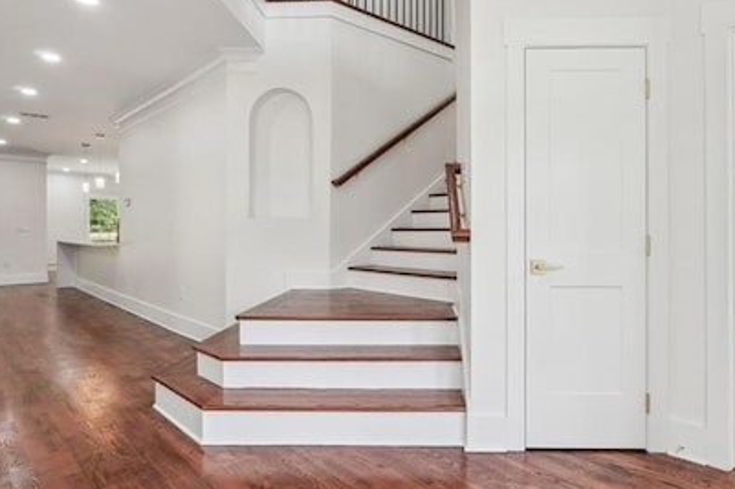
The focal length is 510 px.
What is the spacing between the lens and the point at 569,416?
2.57 m

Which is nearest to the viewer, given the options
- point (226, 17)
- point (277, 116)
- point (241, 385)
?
point (241, 385)

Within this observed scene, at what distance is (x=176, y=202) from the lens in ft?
18.1

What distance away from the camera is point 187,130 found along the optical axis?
5.30m

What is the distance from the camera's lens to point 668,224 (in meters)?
2.45

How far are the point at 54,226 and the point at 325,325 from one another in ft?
41.6

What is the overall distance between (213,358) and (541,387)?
186cm

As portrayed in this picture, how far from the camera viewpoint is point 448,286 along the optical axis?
3581 millimetres

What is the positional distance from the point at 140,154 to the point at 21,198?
5768 millimetres

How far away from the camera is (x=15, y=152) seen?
10200mm

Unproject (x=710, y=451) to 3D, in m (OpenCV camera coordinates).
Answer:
(1.64, 0.98, 2.34)

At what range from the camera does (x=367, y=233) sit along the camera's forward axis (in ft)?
15.4

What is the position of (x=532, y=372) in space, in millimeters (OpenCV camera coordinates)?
(852, 656, 2578)

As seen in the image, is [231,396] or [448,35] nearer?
[231,396]

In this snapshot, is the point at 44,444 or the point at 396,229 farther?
the point at 396,229

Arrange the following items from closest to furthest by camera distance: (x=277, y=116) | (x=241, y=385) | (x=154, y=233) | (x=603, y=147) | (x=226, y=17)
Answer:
1. (x=603, y=147)
2. (x=241, y=385)
3. (x=226, y=17)
4. (x=277, y=116)
5. (x=154, y=233)

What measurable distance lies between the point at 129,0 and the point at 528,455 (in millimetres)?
3719

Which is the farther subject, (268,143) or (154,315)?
(154,315)

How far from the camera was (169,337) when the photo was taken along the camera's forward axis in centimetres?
532

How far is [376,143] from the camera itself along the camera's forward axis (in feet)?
15.5

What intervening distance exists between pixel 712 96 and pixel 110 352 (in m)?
4.93

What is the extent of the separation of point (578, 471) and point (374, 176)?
3014 millimetres

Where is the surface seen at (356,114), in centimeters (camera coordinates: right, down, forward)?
(-8, -116, 455)
